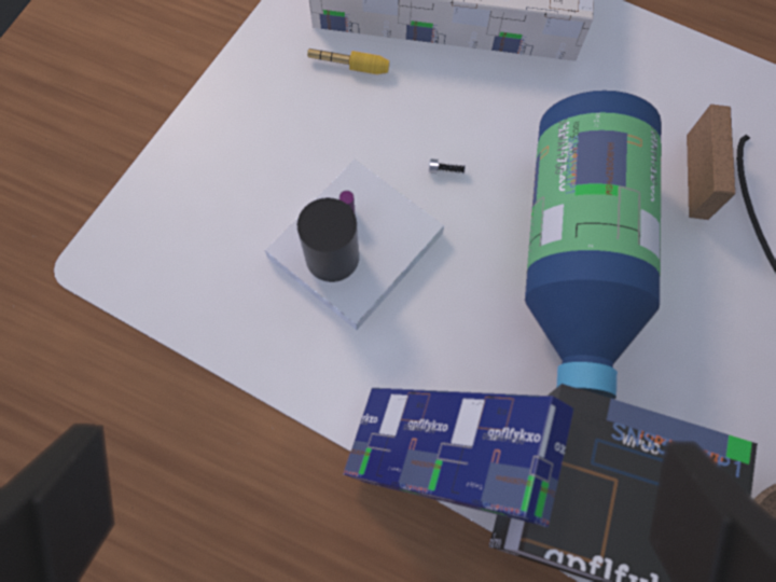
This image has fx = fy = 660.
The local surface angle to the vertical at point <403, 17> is 0 deg.
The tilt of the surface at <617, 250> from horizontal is 4 deg.
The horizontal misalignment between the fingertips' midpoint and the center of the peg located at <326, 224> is 5.8 inches.
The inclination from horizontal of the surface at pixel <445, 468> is 51 deg.
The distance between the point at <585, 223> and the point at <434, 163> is 4.5 inches.
